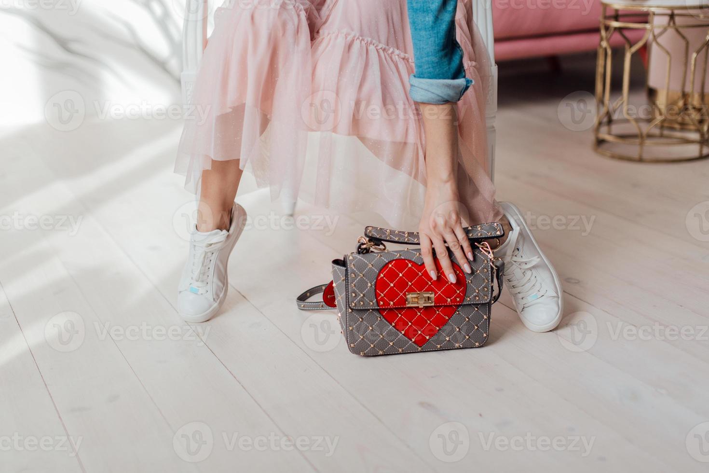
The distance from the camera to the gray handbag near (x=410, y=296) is 1.6 m.
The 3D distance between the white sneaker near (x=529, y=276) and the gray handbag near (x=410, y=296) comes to 0.3 m.
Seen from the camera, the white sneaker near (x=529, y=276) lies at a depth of 1.8 m.
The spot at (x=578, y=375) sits 1.7 m from the camera.
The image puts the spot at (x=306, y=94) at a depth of 1.7 m.
